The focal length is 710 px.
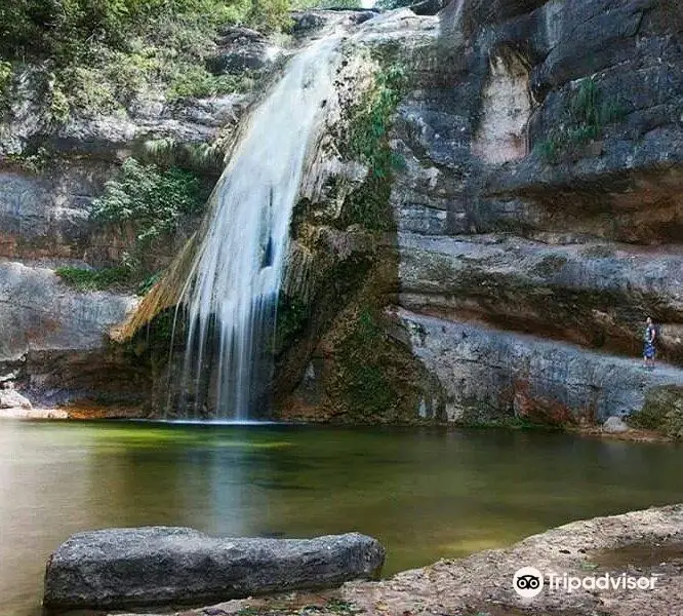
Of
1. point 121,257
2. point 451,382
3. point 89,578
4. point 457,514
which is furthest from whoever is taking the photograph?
point 121,257

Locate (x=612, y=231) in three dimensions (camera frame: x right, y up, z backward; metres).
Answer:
(5.84, 1.64, -15.20)

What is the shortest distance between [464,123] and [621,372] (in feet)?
26.6

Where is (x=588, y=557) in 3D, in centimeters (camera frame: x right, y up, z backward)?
(164, -166, -470)

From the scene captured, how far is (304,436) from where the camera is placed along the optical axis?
12.6 metres

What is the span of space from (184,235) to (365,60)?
7.02m

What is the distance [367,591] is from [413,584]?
31 centimetres

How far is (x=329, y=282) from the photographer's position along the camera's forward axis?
16719 mm

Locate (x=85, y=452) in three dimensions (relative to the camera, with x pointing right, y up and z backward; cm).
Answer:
(-353, -199, -973)

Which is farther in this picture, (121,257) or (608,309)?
(121,257)

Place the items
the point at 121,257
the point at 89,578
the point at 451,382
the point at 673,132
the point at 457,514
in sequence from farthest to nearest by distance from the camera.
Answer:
the point at 121,257 → the point at 451,382 → the point at 673,132 → the point at 457,514 → the point at 89,578

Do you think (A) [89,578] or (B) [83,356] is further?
(B) [83,356]

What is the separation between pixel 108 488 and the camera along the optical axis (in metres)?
7.00

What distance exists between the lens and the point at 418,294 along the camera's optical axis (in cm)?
1691

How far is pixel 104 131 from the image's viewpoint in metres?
20.2

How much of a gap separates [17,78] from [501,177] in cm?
1398

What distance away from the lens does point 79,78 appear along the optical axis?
20.6 m

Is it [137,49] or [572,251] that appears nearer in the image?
[572,251]

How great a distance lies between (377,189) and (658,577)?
14.1m

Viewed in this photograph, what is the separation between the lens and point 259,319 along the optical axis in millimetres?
16359

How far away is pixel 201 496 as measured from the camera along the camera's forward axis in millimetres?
6816

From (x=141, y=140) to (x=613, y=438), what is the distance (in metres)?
15.1

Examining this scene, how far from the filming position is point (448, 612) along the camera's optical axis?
11.9 feet
